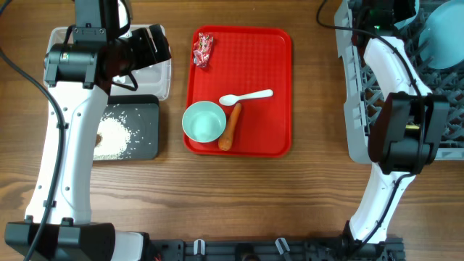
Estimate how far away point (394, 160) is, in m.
0.547
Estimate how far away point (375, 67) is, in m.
0.636
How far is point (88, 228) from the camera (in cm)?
39.7
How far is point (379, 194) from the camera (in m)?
0.599
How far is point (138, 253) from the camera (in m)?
0.660
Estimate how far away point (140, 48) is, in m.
0.602
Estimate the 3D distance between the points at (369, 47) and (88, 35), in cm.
51.1
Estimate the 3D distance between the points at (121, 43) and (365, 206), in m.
0.541
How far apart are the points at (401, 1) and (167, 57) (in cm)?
54.1
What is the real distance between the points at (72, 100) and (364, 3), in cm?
60.7
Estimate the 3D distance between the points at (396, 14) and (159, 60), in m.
0.540
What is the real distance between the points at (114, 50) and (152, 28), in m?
0.159
